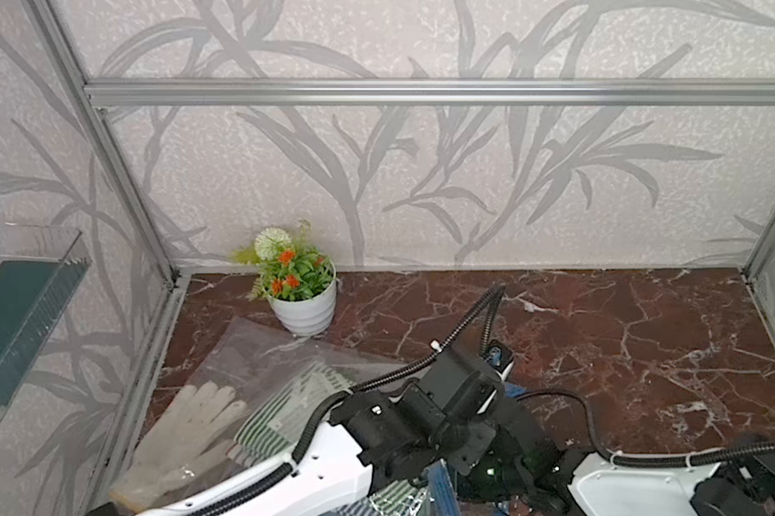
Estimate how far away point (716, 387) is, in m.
1.064
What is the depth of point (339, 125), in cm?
103.1
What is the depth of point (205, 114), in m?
1.011
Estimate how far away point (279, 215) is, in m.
1.171
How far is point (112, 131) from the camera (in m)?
1.013
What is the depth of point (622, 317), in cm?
116.3
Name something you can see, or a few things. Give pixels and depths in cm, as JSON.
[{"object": "white pot with plant", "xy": [298, 280], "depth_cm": 100.6}, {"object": "white work glove", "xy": [198, 414], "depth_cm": 101.6}]
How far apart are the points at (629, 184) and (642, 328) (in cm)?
26.7
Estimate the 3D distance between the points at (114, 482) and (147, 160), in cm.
54.4
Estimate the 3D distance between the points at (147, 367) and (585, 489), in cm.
83.2
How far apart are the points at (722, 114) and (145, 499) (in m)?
1.102
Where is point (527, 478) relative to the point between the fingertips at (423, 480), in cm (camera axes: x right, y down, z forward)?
12.5, -4.4, -16.7
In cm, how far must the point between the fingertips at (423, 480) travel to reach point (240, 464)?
28.2
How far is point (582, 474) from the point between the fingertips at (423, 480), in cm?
29.3
